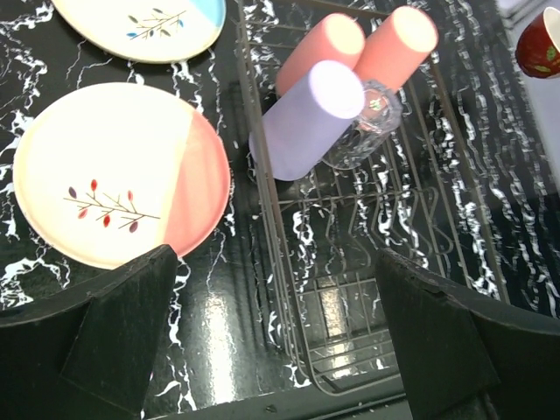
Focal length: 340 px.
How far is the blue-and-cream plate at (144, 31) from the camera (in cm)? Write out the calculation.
Physical span ≈ 16.6 cm
Edge pixels: (78, 31), (220, 31)
Span in the image = 220 - 78 = 142 px
Distance = focal length * physical span / span in the image = 340 * 16.6 / 142 = 39.7 cm
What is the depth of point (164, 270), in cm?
13.4
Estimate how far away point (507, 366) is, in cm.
6.6
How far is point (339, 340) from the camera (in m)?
0.408
